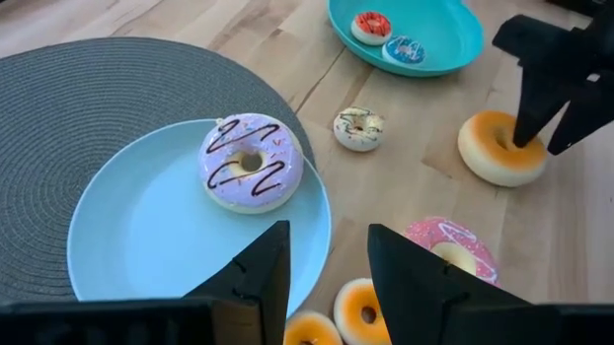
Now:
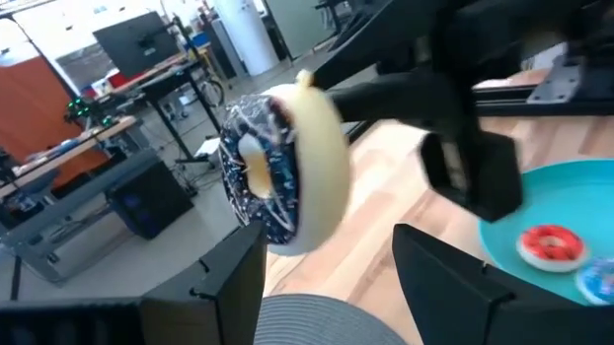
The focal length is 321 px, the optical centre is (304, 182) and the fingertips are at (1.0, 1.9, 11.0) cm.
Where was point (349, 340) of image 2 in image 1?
[209, 76]
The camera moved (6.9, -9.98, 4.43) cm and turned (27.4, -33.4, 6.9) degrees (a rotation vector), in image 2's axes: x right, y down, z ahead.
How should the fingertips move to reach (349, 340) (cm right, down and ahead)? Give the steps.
Match in image 1: (209, 76)
Lens distortion: small
Corrected for the turn = (209, 76) rotated by (-27.4, 33.4, -6.9) degrees = (403, 238)
Shift in y = 238 − 340 = -102 px
Pixels from centre = 238 − 182 = 56 px
Depth = (focal length × move down − pixels from centre × move ahead) ÷ shift = (321 × (-9.98) − 56 × 4.43) ÷ (-102) = (-3203.58 − 248.08) ÷ (-102) = -3451.66 ÷ (-102) = 33.8 cm
Right of the camera ≈ 4.8 cm
Down from the camera ≈ 16.8 cm
Offset = (right, down, depth) − fingertips = (4.8, 16.8, 33.8) − (1.0, 1.9, 11.0) = (3.8, 14.9, 22.8) cm
Would closing now pinch that exact spot? no
